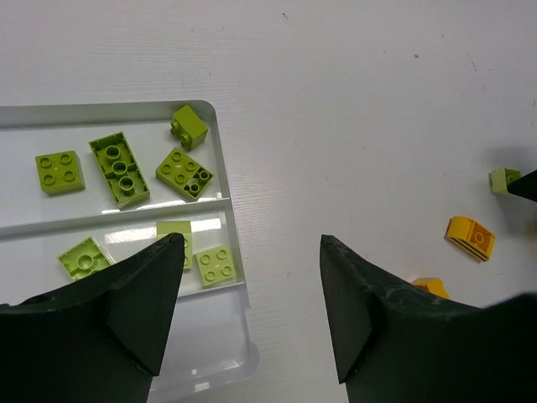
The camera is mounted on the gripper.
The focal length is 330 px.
Turned upside down by a half turn, would the image show the lime green brick at (59, 170) in its left half?

no

Where should a highlight box go to cover the lime green brick at (59, 170), right or left?

left

During a right-to-left gripper sweep in the camera's view, is the curved green brick at (189, 128) reached before or after the gripper's present spot?

after

